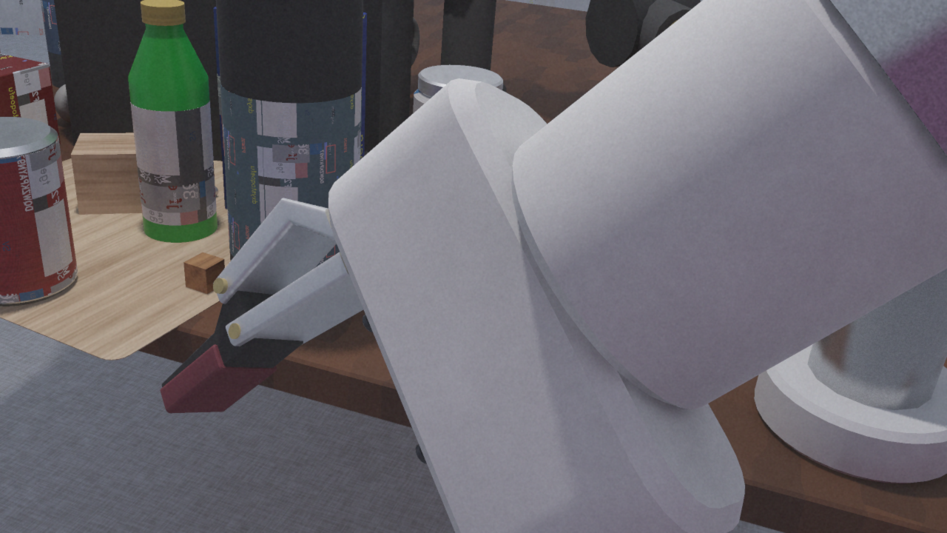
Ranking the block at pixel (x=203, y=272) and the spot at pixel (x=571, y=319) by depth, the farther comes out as the block at pixel (x=203, y=272).
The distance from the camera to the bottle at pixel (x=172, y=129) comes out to 649 millimeters.
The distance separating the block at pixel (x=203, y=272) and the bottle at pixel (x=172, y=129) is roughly 115 millimeters.
